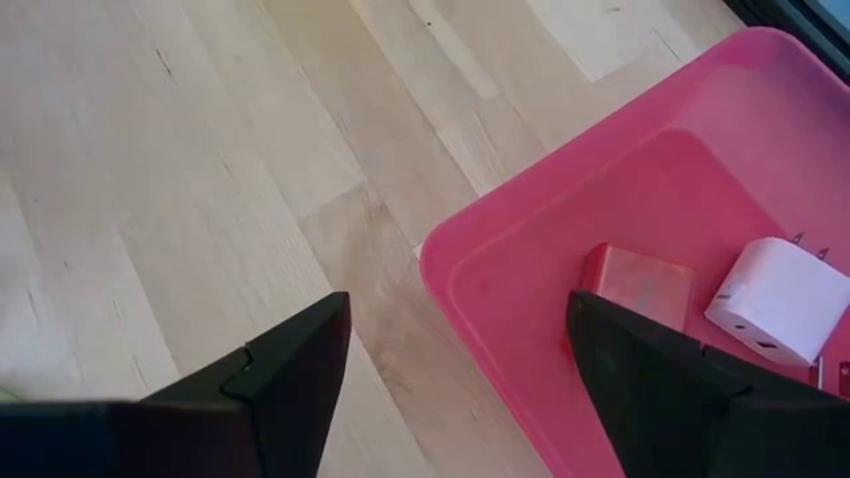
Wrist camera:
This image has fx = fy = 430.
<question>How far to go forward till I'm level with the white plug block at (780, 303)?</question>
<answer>About 0.073 metres</answer>
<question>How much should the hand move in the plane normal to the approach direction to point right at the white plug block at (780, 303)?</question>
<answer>Right 0.149 metres, down 0.039 metres</answer>
